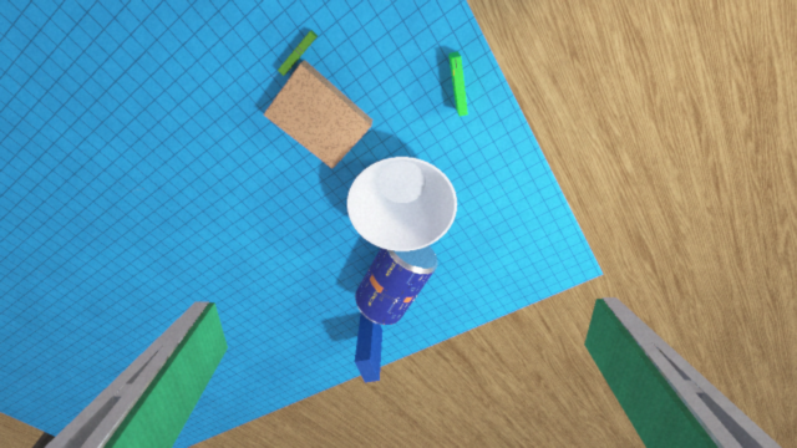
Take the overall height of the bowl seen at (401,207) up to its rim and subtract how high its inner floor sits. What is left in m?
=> 0.06
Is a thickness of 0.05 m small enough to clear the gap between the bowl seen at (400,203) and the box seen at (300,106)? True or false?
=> false
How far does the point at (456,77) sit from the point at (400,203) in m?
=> 0.17
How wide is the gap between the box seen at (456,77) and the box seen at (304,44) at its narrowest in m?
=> 0.13
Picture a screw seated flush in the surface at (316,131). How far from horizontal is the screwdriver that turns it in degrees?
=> 90
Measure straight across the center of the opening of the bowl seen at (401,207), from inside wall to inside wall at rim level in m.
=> 0.12
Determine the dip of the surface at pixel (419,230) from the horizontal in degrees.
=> 64
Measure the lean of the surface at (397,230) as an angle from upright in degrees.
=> 26
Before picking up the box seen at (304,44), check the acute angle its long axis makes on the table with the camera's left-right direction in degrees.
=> 43
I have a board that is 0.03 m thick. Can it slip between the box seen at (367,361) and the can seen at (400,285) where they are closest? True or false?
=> true
